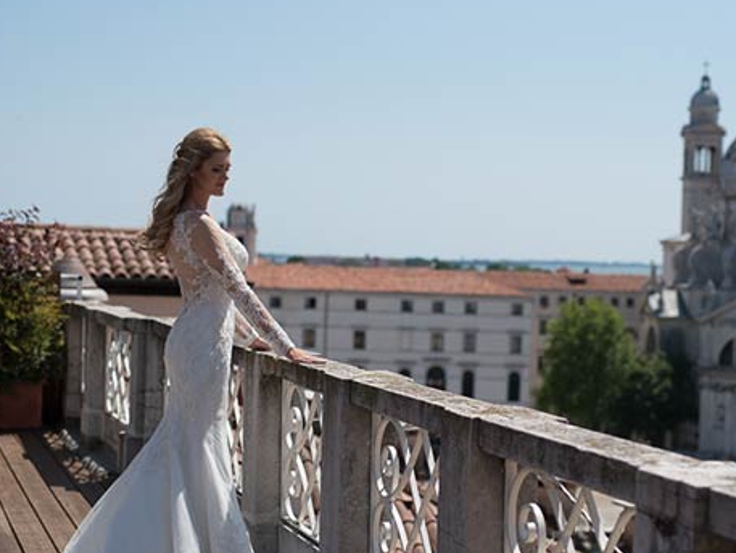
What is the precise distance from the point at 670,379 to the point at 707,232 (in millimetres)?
9676

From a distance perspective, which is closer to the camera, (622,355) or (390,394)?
(390,394)

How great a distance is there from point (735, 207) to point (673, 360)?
9559 mm

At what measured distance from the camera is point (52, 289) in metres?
11.0

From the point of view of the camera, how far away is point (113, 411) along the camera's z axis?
8.83 metres

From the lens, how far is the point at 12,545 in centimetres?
625

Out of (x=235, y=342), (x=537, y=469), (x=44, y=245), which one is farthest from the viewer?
(x=44, y=245)

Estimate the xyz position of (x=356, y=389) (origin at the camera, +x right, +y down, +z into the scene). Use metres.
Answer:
(-0.04, 0.39, 4.64)

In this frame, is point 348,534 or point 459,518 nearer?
point 459,518

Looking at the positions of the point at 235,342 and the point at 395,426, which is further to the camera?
the point at 235,342

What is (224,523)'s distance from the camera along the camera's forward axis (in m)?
4.82

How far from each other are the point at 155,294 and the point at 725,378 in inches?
2132

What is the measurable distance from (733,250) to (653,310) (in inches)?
218

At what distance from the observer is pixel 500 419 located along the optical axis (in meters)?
3.66

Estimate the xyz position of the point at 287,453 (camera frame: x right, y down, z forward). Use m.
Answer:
(-0.33, 0.73, 5.46)

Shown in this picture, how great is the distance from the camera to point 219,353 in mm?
5000

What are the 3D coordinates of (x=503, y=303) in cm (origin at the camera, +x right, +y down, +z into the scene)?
(806, 163, 7877)

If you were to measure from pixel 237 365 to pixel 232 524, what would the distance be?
1387 millimetres

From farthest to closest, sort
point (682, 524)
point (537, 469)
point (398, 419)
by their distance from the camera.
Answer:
point (398, 419) → point (537, 469) → point (682, 524)

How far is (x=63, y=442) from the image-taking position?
9.59 meters

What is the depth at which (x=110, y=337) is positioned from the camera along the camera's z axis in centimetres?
908

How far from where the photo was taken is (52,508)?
7.13 metres

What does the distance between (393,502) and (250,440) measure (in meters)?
1.40
